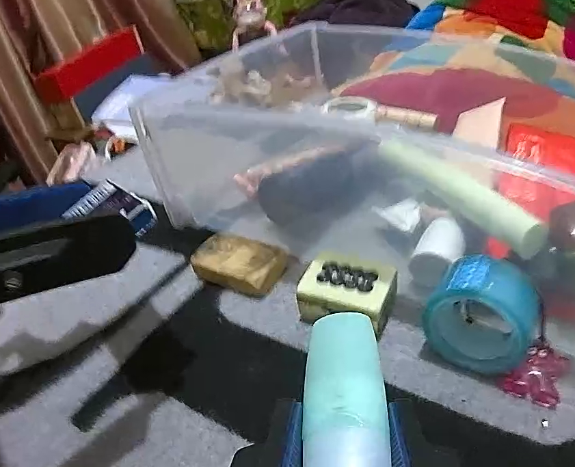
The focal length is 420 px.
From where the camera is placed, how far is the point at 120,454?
128 millimetres

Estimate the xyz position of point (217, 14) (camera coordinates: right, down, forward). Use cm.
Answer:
(-33.1, -98.1, 168.2)

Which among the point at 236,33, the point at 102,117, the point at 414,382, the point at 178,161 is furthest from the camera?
the point at 236,33

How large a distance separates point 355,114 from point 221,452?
203mm

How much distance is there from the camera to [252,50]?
244mm

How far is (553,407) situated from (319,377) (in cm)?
8.2

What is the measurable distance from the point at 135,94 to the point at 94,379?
880mm

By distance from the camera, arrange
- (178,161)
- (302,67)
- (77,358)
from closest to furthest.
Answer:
1. (77,358)
2. (178,161)
3. (302,67)

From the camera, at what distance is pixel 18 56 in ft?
4.48

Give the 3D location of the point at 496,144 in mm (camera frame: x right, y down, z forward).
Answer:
(109, -51, 203)

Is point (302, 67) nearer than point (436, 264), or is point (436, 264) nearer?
point (436, 264)

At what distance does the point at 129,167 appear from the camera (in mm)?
305

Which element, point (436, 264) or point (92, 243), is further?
point (436, 264)

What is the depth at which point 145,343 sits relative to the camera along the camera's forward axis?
16.9 cm

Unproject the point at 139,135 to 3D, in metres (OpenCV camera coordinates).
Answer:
(-0.074, -0.051, 0.200)

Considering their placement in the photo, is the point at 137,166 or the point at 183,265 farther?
the point at 137,166

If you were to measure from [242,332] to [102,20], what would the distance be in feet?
6.08

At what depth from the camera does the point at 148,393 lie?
0.15 metres

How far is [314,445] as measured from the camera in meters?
0.10

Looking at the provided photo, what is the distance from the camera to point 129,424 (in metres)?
0.14

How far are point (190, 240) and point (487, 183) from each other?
0.15 metres

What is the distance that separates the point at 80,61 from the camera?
3.130 ft

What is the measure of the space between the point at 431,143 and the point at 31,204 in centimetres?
14.2
